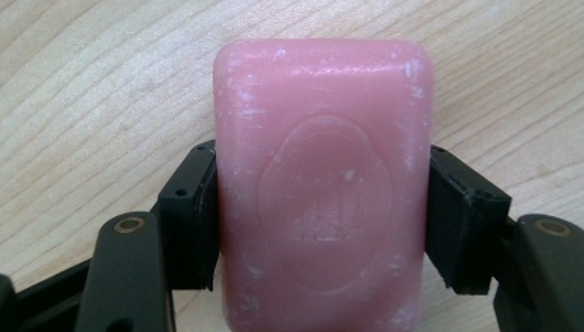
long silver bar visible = Nope.
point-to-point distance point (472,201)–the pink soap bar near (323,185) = 2.9 cm.
